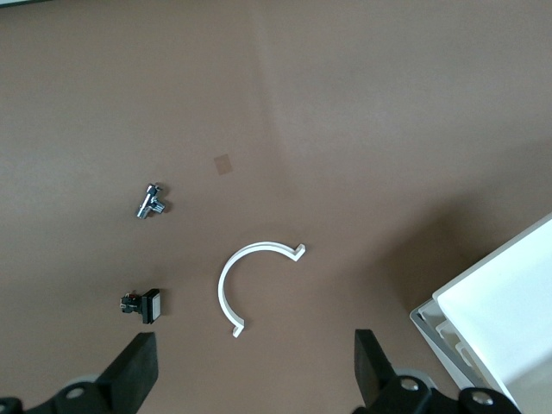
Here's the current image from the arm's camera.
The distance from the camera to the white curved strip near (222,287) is 57.4 cm.
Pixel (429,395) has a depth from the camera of 9.9 cm.
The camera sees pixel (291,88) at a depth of 53.6 cm.
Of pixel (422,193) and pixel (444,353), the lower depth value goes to pixel (444,353).
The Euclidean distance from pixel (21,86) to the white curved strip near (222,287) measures 44.3 cm.
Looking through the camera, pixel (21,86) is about 50.8 cm away.
